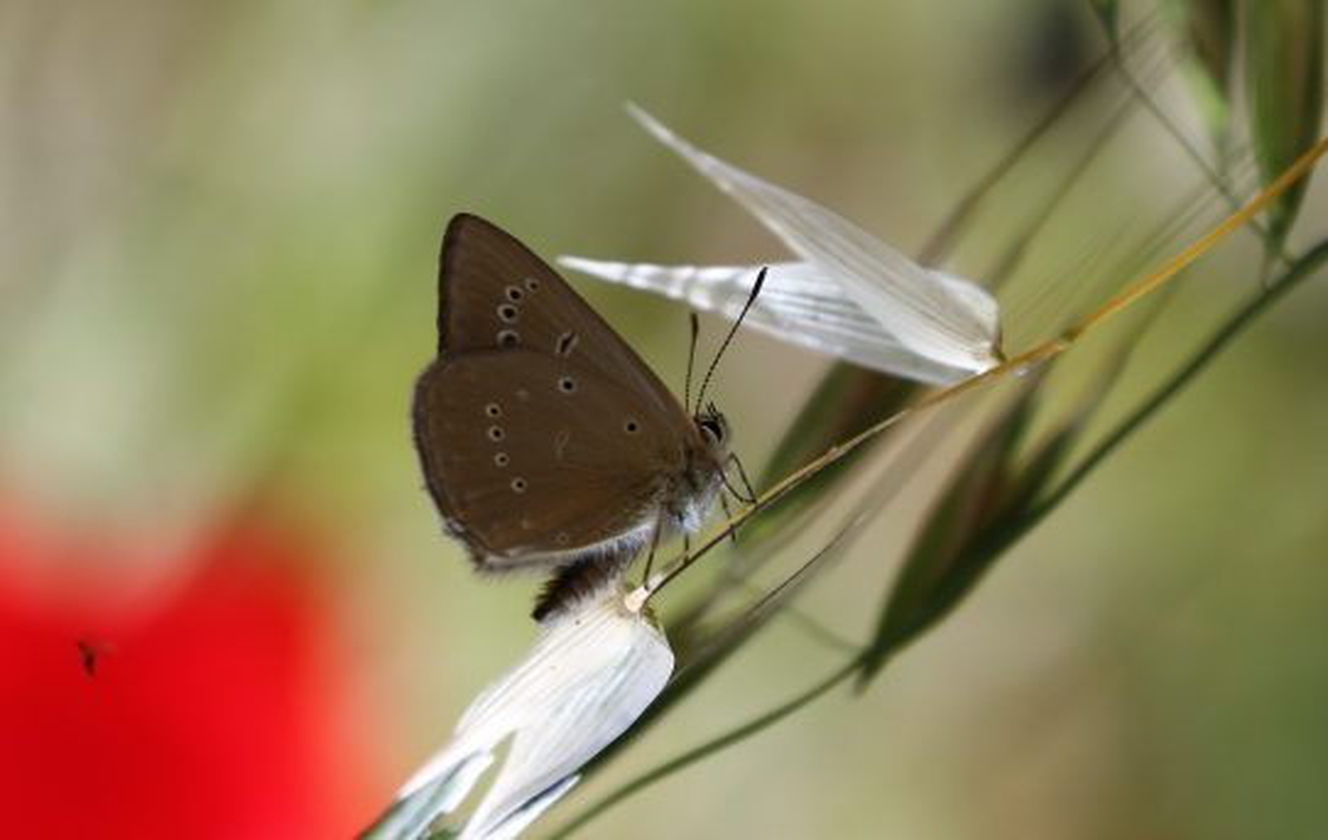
I'd like the distance from the camera to the white papery husk seen at (829, 287).
A: 10.8 centimeters B: 20.4 centimeters
Answer:
A: 10.8 centimeters
Compute the norm of the vector from the white papery husk seen at (829, 287) to the brown butterfly seen at (550, 420). (in centimeters)
Answer:
1.7 centimeters
Give the depth of the brown butterfly seen at (550, 420) relative to the camera.
A: 22.2 centimeters B: 11.6 centimeters C: 42.7 centimeters
Answer:
B: 11.6 centimeters
Tell me how far into the scene the spot at pixel (964, 522) sits, measured from the camera.
A: 11.0 centimeters B: 21.1 centimeters C: 40.3 centimeters
Answer:
A: 11.0 centimeters
What's the camera depth reading for the spot at pixel (679, 510)?
A: 11.6 centimeters B: 1.6 centimeters C: 6.0 centimeters D: 3.1 centimeters
Answer:
A: 11.6 centimeters
